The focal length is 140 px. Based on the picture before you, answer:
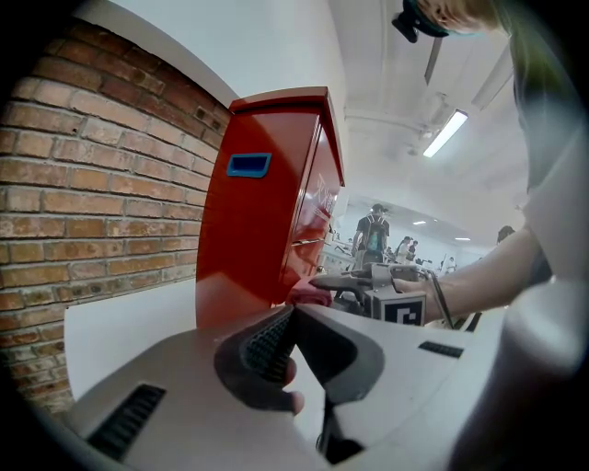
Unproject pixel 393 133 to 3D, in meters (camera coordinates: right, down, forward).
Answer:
(1.784, -1.821, 1.822)

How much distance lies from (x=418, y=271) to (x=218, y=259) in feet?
1.10

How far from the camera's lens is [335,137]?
210 mm

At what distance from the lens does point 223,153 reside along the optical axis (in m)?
0.21

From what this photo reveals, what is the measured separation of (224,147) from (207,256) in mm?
197

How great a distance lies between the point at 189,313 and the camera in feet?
1.12

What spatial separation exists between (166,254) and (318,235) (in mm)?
513

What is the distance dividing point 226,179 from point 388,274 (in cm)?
28.8

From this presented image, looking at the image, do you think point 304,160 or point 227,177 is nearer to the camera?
point 304,160

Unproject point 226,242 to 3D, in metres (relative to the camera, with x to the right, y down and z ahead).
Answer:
(-0.103, 0.010, 0.204)

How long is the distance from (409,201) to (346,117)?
8.491ft

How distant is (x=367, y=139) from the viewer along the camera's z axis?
2.19 metres

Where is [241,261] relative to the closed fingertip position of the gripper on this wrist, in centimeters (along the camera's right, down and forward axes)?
(-8.3, -1.6, 8.4)

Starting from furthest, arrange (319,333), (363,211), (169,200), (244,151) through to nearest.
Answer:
(363,211), (169,200), (244,151), (319,333)

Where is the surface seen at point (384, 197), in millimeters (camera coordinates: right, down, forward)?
(2321, -986, 3114)

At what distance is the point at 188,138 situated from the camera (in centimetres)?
33.5

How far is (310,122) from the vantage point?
154mm

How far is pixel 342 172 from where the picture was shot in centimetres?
36.5

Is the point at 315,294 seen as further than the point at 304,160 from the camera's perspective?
Yes

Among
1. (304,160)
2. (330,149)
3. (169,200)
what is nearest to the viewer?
(304,160)

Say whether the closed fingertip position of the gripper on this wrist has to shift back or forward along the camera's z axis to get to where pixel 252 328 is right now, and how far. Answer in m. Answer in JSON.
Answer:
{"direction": "back", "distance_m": 0.040}

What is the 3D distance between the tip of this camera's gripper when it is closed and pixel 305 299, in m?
0.12

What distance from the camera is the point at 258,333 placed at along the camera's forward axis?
67 mm

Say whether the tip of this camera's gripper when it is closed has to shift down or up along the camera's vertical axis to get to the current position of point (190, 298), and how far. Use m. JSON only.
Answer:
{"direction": "down", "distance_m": 0.169}

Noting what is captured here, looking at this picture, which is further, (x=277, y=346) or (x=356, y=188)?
(x=356, y=188)

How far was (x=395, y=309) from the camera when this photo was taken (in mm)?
123

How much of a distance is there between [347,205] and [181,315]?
3835 mm
